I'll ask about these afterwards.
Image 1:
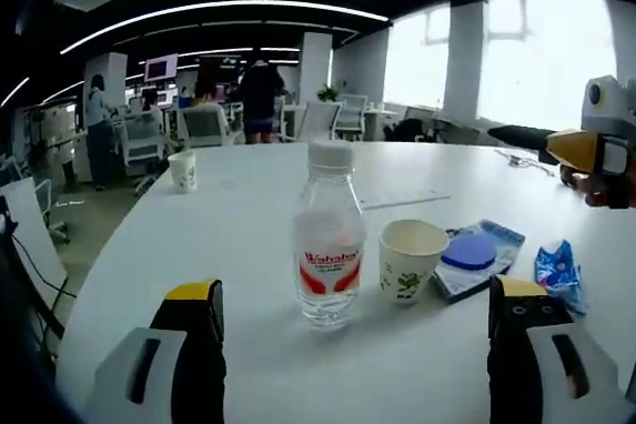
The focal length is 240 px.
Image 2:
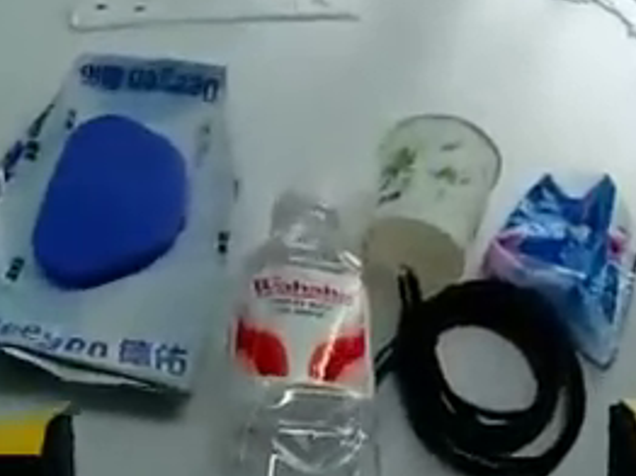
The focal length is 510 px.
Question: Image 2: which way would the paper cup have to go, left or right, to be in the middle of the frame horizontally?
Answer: left

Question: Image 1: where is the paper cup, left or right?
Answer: left

